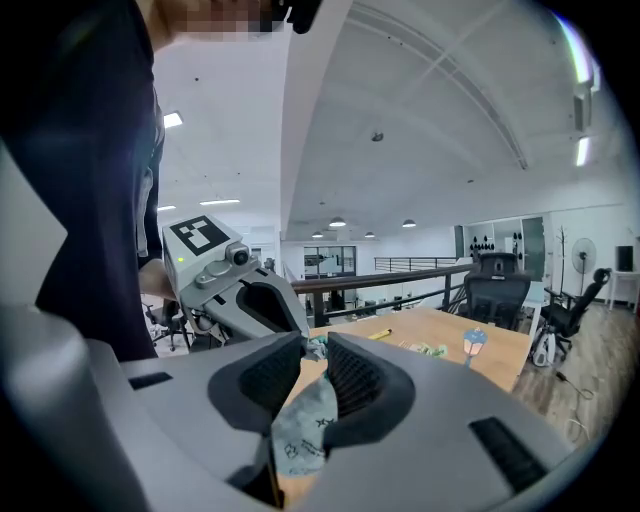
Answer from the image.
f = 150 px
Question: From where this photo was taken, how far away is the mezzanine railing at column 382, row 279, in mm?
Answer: 1036

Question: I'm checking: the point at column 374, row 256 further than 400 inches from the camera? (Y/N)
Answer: N

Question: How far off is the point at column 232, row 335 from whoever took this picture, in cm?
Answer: 13.0

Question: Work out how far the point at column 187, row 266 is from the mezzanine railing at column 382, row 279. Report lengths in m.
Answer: 1.104

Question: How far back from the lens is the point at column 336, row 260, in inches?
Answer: 272.6

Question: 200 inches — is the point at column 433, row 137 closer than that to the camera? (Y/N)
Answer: Y

